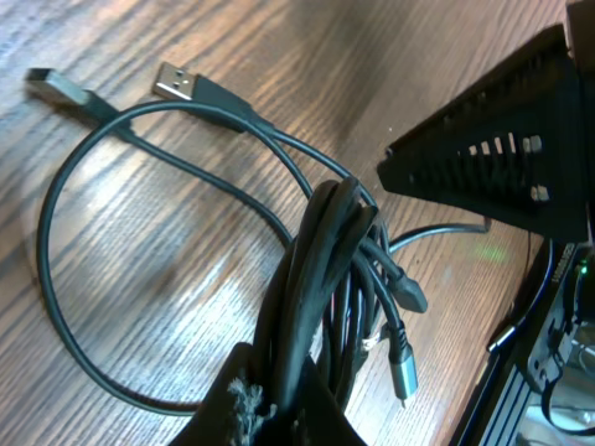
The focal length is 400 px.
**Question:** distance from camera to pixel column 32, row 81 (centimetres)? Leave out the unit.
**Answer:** 12.3

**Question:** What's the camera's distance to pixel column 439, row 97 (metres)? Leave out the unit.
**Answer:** 0.259

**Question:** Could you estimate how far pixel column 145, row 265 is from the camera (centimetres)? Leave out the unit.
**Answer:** 15.4

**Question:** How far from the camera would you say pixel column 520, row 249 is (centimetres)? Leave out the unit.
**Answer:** 35.4

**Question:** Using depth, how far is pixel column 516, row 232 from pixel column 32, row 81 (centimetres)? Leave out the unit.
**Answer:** 35.3

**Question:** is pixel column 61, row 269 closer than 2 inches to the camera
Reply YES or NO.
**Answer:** NO.

